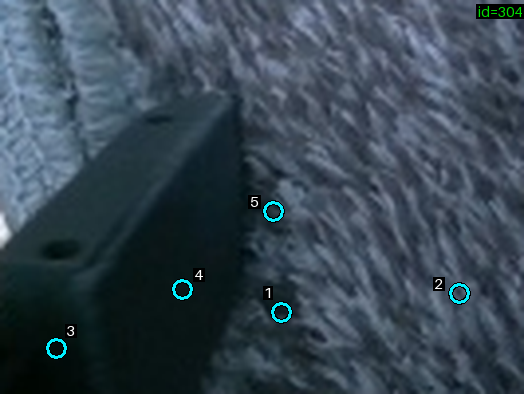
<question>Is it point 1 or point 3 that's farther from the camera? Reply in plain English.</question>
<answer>Farther: point 1</answer>
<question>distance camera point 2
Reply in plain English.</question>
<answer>Point 2 sits about 86mm away.</answer>
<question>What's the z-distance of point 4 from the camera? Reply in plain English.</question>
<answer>About 80mm from the camera.</answer>
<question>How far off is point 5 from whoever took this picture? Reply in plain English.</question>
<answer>Its depth is about 94mm.</answer>
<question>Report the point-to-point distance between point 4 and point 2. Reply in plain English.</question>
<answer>Roughly 27mm.</answer>
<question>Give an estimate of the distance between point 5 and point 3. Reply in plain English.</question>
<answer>Close to 31mm.</answer>
